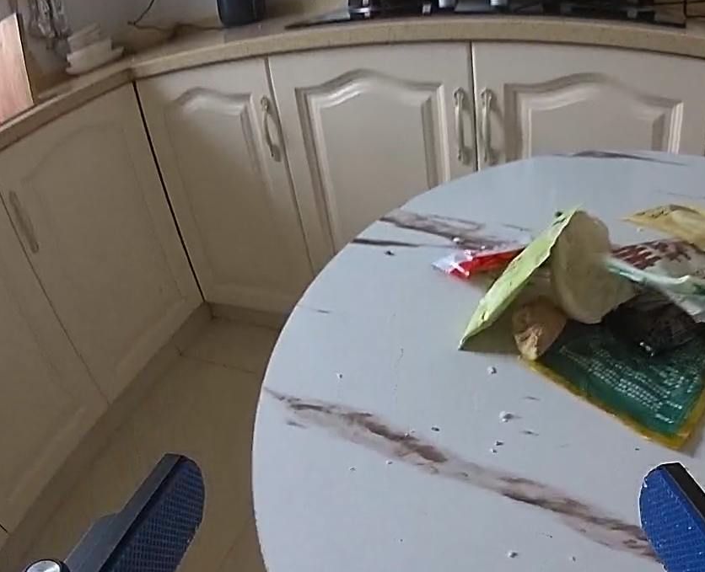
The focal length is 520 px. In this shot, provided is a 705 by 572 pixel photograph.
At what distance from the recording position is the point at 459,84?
885 millimetres

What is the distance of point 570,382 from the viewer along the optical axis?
11.52 inches

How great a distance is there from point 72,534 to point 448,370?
1159mm

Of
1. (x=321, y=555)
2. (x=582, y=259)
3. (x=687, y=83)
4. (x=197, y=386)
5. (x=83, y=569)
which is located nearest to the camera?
(x=83, y=569)

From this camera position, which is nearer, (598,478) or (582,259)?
(598,478)

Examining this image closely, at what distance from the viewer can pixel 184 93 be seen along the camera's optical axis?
1.129 meters

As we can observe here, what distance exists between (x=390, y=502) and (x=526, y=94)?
783 mm

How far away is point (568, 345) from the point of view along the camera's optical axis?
0.316 m

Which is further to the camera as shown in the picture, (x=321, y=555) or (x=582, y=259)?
(x=582, y=259)

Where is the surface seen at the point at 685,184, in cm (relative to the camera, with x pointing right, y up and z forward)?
(33.9, 11.0, 47.2)

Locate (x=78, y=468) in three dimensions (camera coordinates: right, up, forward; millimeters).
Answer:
(-691, -437, 1159)

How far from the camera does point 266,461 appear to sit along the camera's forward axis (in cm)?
29.0

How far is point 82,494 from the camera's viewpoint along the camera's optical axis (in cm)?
115.0

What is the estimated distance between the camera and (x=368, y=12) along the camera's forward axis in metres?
1.052

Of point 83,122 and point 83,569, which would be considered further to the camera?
point 83,122

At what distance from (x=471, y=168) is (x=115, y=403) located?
3.412ft

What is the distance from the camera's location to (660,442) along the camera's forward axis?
0.813 ft

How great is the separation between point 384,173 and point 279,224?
315 mm

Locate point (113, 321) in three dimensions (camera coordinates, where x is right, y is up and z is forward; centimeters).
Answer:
(-60.0, -8.1, 125.3)

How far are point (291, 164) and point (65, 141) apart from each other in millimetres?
520

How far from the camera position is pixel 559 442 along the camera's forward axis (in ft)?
0.867

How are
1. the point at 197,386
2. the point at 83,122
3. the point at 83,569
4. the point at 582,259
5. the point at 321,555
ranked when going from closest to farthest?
1. the point at 83,569
2. the point at 321,555
3. the point at 582,259
4. the point at 83,122
5. the point at 197,386

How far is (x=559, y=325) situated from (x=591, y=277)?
0.038 meters
